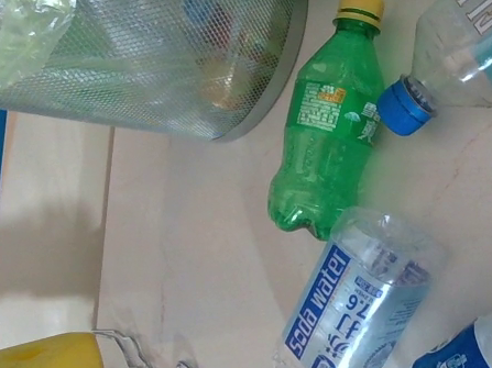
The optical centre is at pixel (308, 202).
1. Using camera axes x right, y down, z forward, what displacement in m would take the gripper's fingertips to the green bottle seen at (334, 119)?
(0.014, -0.084, 0.170)
